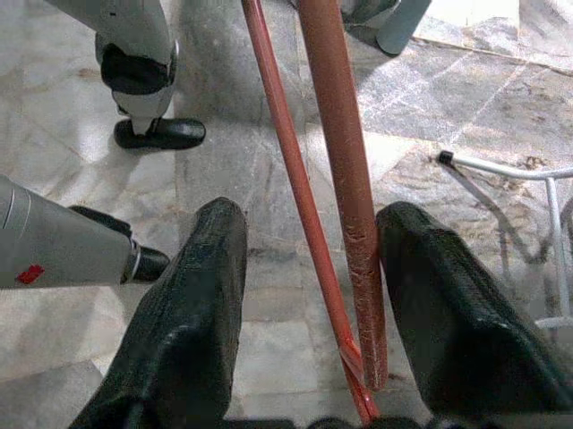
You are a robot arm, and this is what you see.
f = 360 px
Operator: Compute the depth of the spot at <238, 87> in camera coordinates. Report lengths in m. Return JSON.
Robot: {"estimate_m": 0.856}
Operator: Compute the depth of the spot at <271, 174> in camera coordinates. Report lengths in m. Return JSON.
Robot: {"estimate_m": 0.831}
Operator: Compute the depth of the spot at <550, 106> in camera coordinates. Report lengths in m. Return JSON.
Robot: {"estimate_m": 1.048}
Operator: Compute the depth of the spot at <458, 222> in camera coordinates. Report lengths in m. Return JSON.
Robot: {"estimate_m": 0.912}
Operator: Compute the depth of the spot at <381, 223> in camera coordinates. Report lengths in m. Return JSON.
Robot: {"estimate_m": 0.094}
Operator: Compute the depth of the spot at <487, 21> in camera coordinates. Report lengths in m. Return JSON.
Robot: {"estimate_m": 1.046}
